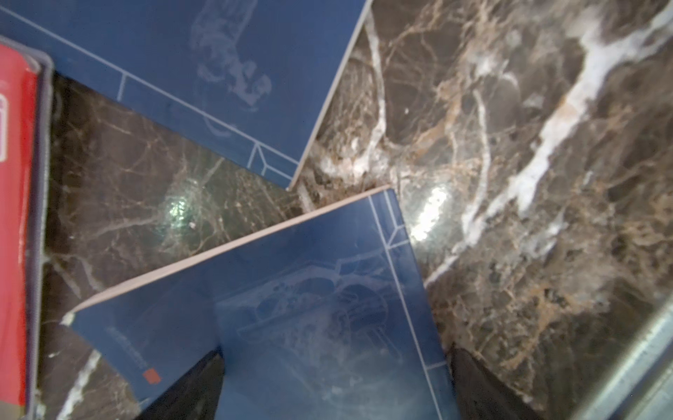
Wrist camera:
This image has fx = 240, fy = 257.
dist the surface at (308, 259) to the surface at (196, 36):
77 mm
sensor-to-surface at (486, 183) distance:
87 mm
the surface at (342, 16) z-depth:
72 mm
the surface at (561, 210) z distance from camera:
87 mm
spatial distance the surface at (342, 16) to the surface at (486, 183):
72 mm
